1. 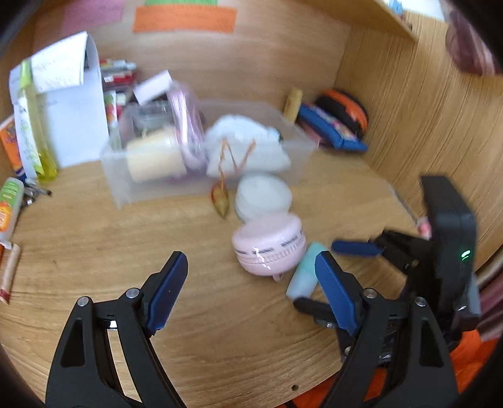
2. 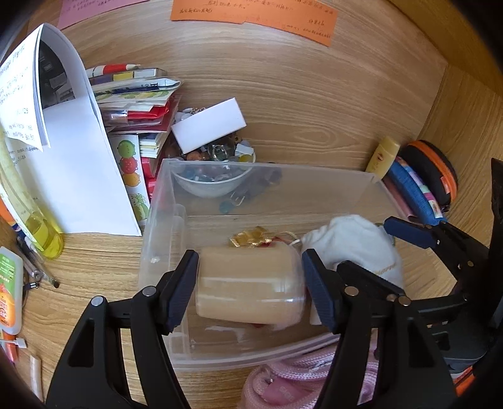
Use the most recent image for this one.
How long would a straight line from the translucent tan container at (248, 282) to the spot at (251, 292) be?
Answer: 0.2 inches.
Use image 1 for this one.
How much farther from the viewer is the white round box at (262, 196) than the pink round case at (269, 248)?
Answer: 2.8 inches.
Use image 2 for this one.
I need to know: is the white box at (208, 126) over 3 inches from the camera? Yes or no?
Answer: Yes.
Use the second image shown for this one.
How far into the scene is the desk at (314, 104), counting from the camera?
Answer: 10.0 inches.
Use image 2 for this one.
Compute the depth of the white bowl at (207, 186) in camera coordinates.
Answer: 7.7 inches.
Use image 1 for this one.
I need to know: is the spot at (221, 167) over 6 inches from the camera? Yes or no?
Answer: Yes.
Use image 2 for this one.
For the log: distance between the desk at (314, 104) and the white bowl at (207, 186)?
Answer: 8.0 inches.
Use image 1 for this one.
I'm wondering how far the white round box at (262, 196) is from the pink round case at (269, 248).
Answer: 3.3 inches.
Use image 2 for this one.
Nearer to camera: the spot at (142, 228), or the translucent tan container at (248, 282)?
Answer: The translucent tan container at (248, 282).
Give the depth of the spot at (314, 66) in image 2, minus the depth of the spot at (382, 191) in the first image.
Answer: -5.4 inches.
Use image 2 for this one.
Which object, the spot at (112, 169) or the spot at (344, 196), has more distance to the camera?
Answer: The spot at (344, 196).
